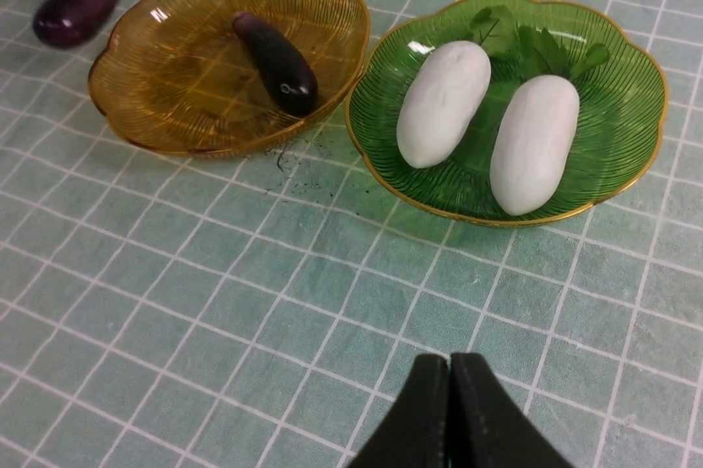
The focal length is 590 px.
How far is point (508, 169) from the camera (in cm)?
42.1
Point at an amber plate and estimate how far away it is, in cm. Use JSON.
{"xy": [178, 93], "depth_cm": 55.4}
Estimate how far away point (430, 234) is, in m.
0.449
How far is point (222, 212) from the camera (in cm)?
47.7
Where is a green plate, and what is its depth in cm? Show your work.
Location: (623, 88)
Endpoints: (345, 113), (665, 113)
Size in the image = 665 − 345 = 320 px
Real size ≈ 24.6 cm
Distance from the camera = focal length × real size / size in the image = 590 × 24.6 / 320 = 45.4 cm
